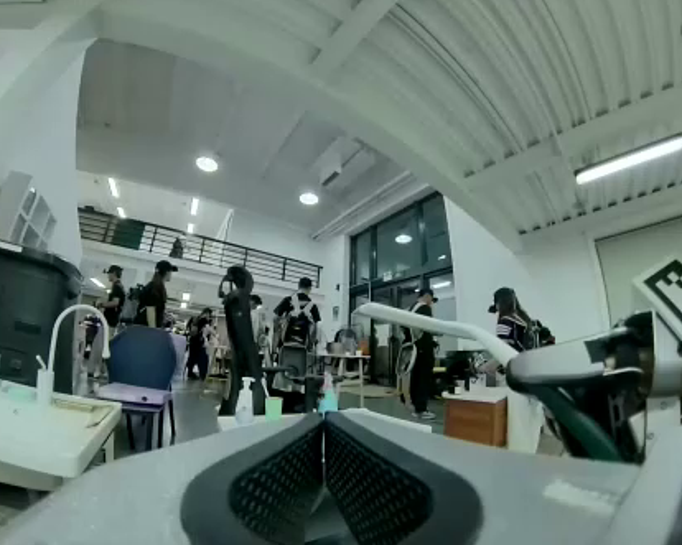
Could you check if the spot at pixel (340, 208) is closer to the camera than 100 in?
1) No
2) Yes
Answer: 1
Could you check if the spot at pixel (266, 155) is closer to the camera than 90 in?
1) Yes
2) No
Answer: 2
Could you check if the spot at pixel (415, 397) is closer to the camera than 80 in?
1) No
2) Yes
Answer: 1
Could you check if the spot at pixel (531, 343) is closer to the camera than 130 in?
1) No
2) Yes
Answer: 2
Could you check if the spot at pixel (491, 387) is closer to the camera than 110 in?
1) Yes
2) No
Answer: 1
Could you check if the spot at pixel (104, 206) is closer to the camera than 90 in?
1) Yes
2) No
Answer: 2
